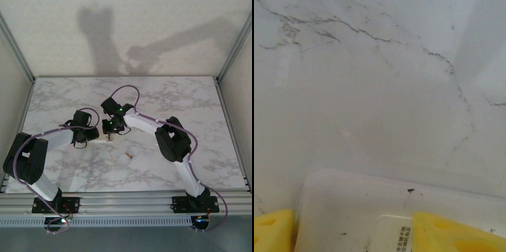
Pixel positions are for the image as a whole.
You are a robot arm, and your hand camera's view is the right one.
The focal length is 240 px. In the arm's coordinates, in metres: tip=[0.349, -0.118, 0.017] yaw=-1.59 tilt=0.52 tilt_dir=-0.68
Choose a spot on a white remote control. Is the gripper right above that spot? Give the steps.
White remote control: at (359, 193)
Going straight down, the gripper lands at: (355, 223)
Offset right in the image ≈ 0.000 m
Offset up in the image ≈ 0.015 m
Image right, in the arm's axes = (cos(yaw), sin(yaw)) = (cos(-1.59), sin(-1.59)) = (-0.019, -1.000)
Image up, in the arm's axes = (-sin(yaw), cos(yaw)) = (1.000, -0.019)
Move = offset right × image right + offset up × image up = 0.000 × (-0.019, -1.000) + 0.015 × (1.000, -0.019) = (0.015, 0.000) m
Target = tip + move = (0.349, -0.118) + (0.015, 0.000) = (0.364, -0.118) m
Length of the move = √(0.015² + 0.000²) = 0.015 m
Lined up (within 0.02 m)? 0.015 < 0.02, so yes
